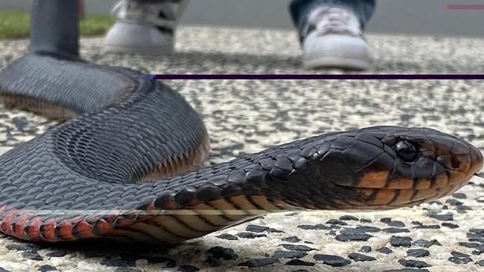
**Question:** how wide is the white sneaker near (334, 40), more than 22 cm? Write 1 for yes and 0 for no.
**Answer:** 0

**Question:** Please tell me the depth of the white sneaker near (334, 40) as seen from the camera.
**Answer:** 1993 mm

